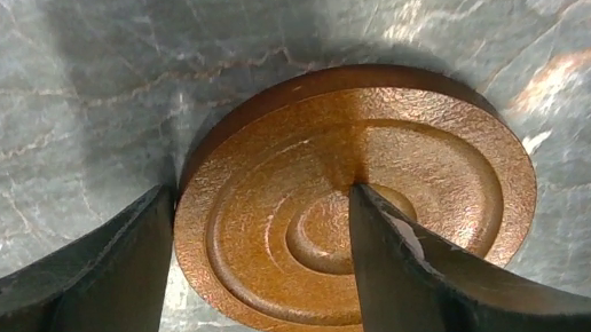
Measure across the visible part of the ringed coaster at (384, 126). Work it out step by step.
Physical span ≈ 10.3 cm
Edge pixels: (187, 277), (498, 120)
Span in pixels = √((498 - 187)² + (277 - 120)²) = 348 px
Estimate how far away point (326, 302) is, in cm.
17.1
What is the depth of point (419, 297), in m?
0.079
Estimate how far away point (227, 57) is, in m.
0.125
